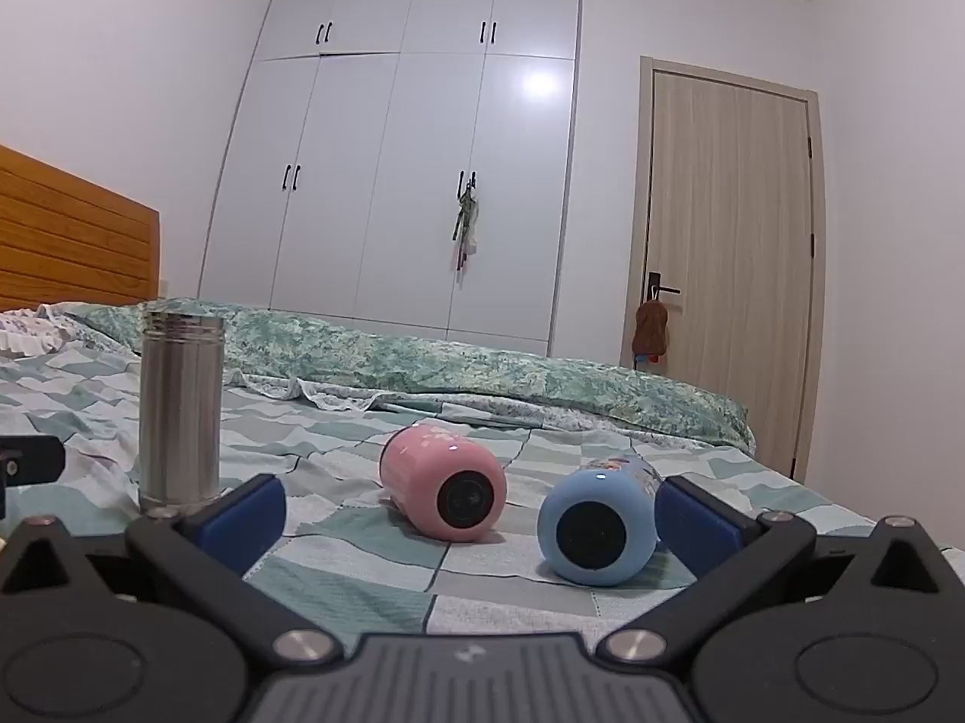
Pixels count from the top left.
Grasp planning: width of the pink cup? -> 8.0 cm
